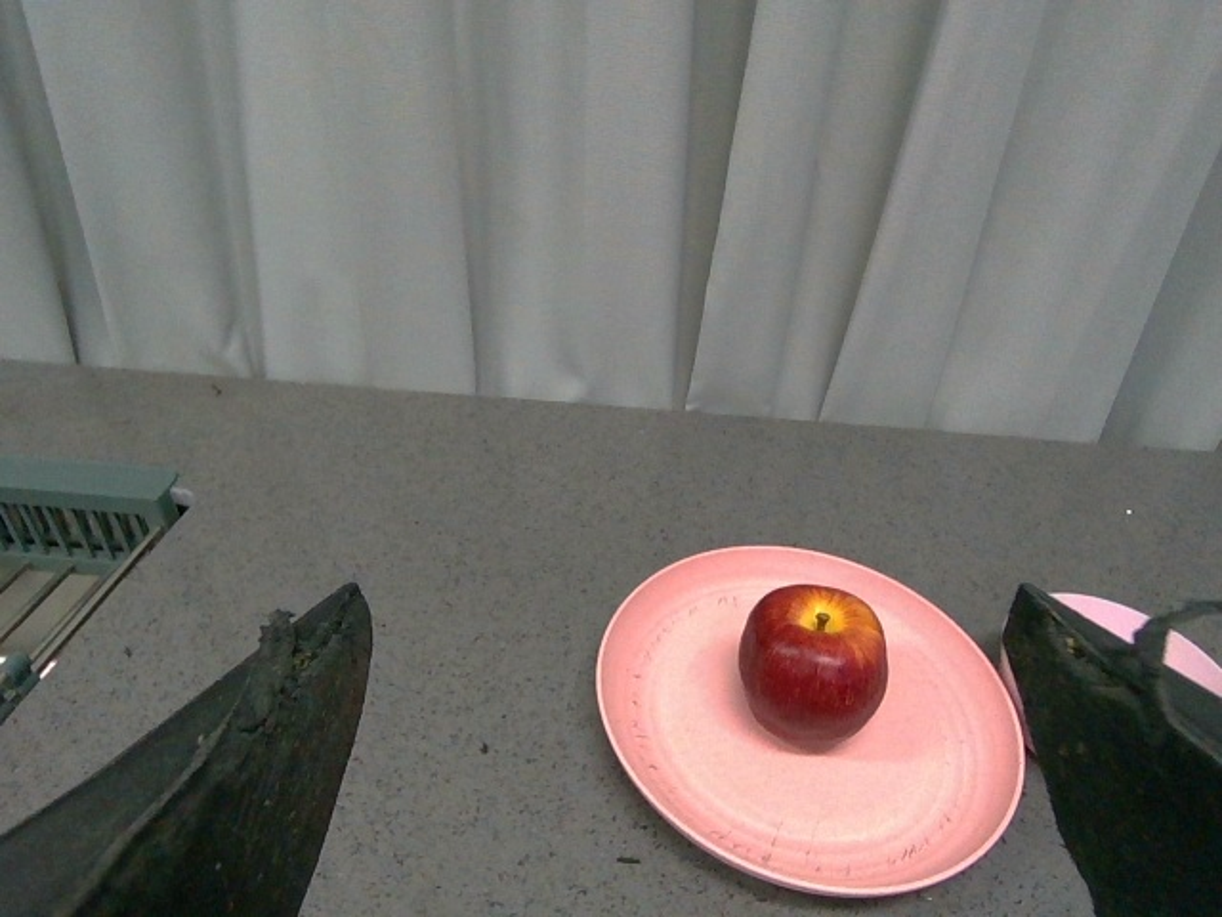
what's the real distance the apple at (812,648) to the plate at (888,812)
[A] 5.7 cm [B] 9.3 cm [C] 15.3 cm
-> [B]
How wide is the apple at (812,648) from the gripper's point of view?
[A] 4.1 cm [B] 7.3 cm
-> [B]
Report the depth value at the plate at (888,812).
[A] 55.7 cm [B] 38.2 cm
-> [B]
